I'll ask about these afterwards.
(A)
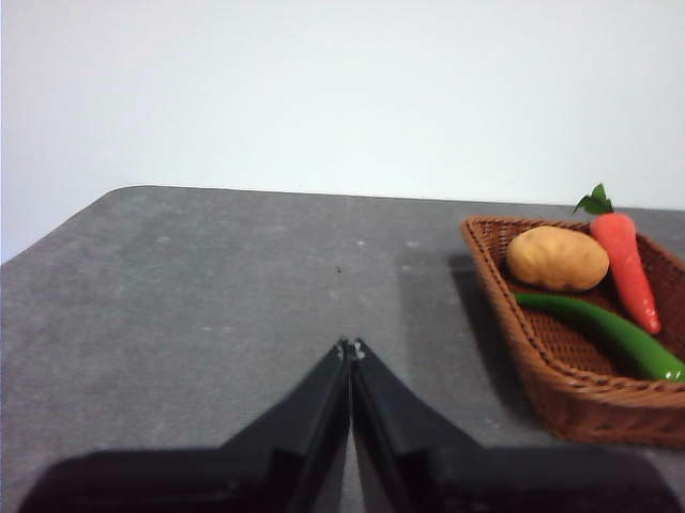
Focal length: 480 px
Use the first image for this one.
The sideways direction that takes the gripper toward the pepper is right.
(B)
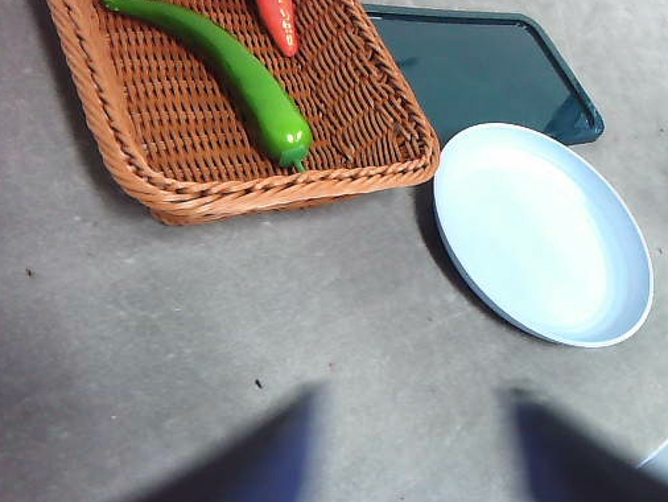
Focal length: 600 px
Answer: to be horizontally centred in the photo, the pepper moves right.
